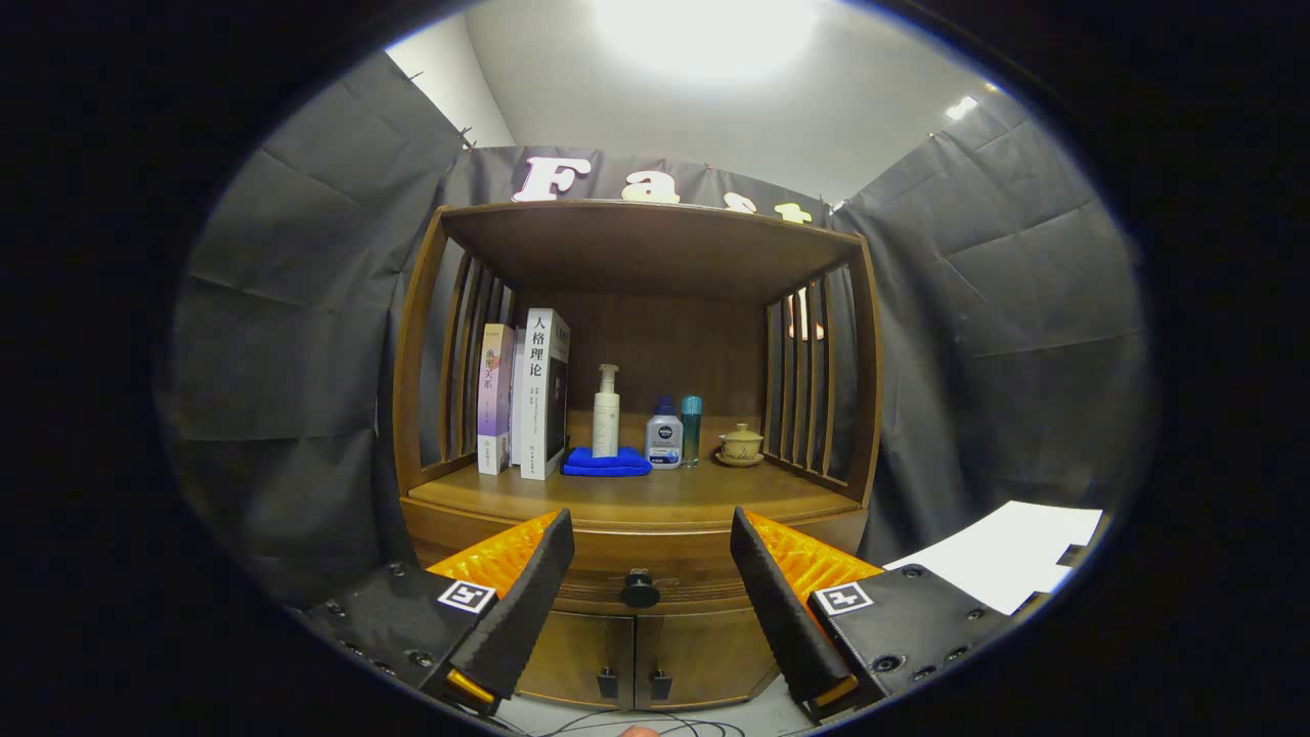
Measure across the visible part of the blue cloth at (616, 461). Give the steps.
True size ~ 12.3 cm
Endpoints: (565, 462), (647, 461)
Apparent size = sqrt((647 - 565)**2 + (462 - 461)**2) = 82 px
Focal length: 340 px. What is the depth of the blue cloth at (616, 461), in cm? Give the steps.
Depth = focal length * true size / apparent size = 340 * 12.3 / 82 = 51.0 cm
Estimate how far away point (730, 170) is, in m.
1.07
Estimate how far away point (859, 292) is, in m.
0.36
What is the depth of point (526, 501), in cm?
33.5
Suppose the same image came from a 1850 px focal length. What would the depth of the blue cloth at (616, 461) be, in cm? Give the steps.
Depth = focal length * true size / apparent size = 1850 * 12.3 / 82 = 277.5 cm
